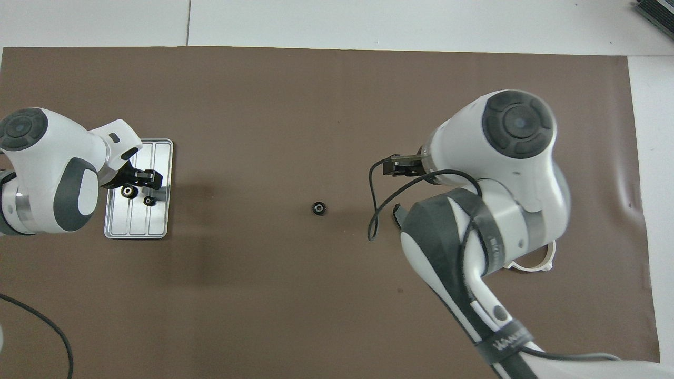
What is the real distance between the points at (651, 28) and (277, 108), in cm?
99.8
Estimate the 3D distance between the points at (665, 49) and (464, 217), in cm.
99.7
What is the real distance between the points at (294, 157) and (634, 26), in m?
0.96
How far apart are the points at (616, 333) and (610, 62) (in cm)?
67.1
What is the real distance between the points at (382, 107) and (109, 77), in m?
0.70
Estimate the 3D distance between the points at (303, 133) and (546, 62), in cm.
65.2
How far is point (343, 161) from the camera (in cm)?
89.1
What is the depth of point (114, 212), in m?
0.86
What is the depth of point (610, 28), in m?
0.94
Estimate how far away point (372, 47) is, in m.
0.93
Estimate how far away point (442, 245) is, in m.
0.36
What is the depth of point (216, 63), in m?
0.92
